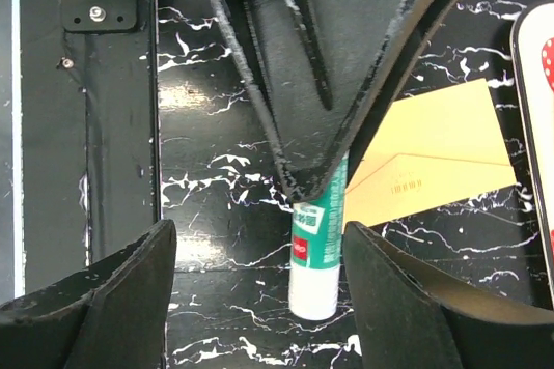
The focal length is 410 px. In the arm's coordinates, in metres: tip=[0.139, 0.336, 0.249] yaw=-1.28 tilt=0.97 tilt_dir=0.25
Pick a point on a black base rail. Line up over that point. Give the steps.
Black base rail: at (84, 130)
Spot straight below the gripper: (247, 221)
Gap right in the image ≈ -0.153 m
Gap up in the image ≈ 0.085 m
Image right, in the arm's axes = (cos(yaw), sin(yaw)) = (cos(-1.28), sin(-1.28)) = (0.287, -0.958)
Image up, in the arm's axes = (-sin(yaw), cos(yaw)) = (0.958, 0.287)
Move = gap right * image right + gap up * image up = -0.153 * (0.287, -0.958) + 0.085 * (0.958, 0.287) = (0.038, 0.171) m
Target = tip + move = (0.139, 0.336) + (0.038, 0.171) = (0.177, 0.507) m
Length of the move = sqrt(0.038^2 + 0.171^2) = 0.175 m
Lined up already (within 0.02 m)? 0.175 >= 0.02, so no
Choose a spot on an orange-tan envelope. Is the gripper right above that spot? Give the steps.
Orange-tan envelope: at (436, 157)
Spot straight below the gripper: (247, 221)
Gap right in the image ≈ 0.183 m
Gap up in the image ≈ 0.061 m
Image right, in the arm's axes = (cos(yaw), sin(yaw)) = (cos(-1.28), sin(-1.28)) = (0.287, -0.958)
Image up, in the arm's axes = (-sin(yaw), cos(yaw)) = (0.958, 0.287)
Move = gap right * image right + gap up * image up = 0.183 * (0.287, -0.958) + 0.061 * (0.958, 0.287) = (0.111, -0.158) m
Target = tip + move = (0.139, 0.336) + (0.111, -0.158) = (0.250, 0.178) m
Length of the move = sqrt(0.111^2 + (-0.158)^2) = 0.193 m
Lined up (within 0.02 m)? 0.193 >= 0.02, so no
